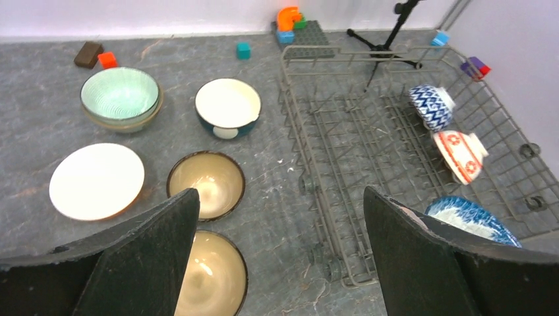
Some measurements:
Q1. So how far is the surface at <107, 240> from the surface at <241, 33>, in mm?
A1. About 688 millimetres.

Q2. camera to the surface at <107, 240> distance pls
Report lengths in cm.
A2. 8.2 centimetres, roughly.

